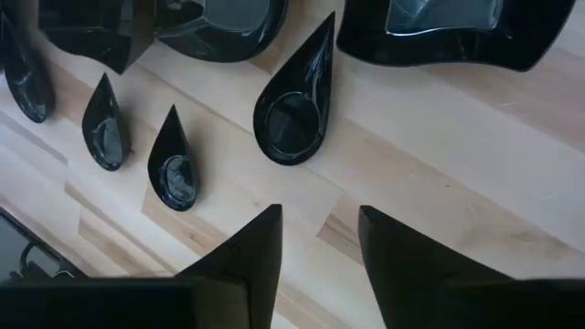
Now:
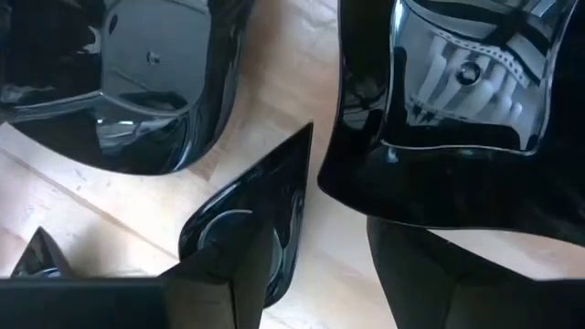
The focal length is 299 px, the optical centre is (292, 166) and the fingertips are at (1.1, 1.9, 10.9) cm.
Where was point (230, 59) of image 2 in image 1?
out of view
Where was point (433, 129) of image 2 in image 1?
[413, 20]
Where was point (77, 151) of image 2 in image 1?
[195, 52]
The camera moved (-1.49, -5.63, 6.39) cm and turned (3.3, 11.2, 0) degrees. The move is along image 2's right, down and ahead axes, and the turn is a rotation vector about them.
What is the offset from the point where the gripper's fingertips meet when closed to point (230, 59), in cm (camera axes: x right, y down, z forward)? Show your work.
In image 1: out of view, so can't triangulate
Estimated depth ≈ 11.1 cm
Right of the camera = (x - centre x) * depth / focal length = (230 - 292) * 11.1 / 299 = -2.3 cm
Down from the camera = (y - centre y) * depth / focal length = (59 - 166) * 11.1 / 299 = -4.0 cm
Offset = (right, down, depth) - fingertips = (-2.3, -4.0, 11.1) - (1.1, 1.9, 10.9) = (-3.4, -5.9, 0.2) cm
If I closed now, would that point be between the fingertips? no
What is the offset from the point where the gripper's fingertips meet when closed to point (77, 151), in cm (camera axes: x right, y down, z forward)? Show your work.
In image 1: (195, 52)
Lens distortion: small
Corrected for the turn = (195, 52) rotated by (-3.3, -11.2, 0) degrees = (128, 62)
Shift in y = 62 - 151 = -89 px
Pixels from centre = 62 - 166 = -104 px
Depth = (focal length * move down - pixels from centre * move ahead) / shift = (299 * (-5.63) - (-104) * 6.39) / (-89) = (-1683.37 - (-664.56)) / (-89) = -1018.81 / (-89) = 11.4 cm
Right of the camera = (x - centre x) * depth / focal length = (77 - 292) * 11.4 / 299 = -8.2 cm
Down from the camera = (y - centre y) * depth / focal length = (151 - 166) * 11.4 / 299 = -0.6 cm
Offset = (right, down, depth) - fingertips = (-8.2, -0.6, 11.4) - (1.1, 1.9, 10.9) = (-9.3, -2.5, 0.5) cm
If I closed now, would that point be between the fingertips? no
